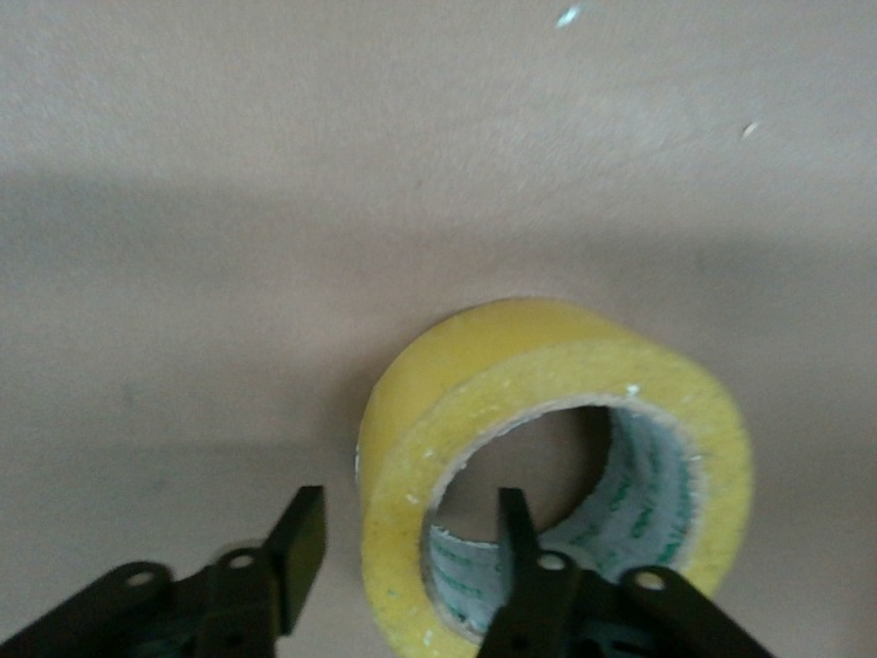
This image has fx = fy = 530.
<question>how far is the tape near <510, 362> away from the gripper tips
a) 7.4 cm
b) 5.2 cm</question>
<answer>a)</answer>
